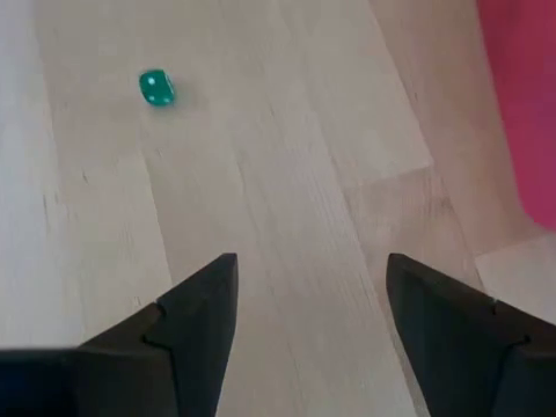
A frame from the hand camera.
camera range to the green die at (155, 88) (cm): 19.2
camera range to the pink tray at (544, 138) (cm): 15.5
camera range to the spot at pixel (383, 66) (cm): 19.4
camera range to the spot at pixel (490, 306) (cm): 7.1
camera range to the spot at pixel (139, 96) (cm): 20.5
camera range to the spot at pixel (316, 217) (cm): 18.3
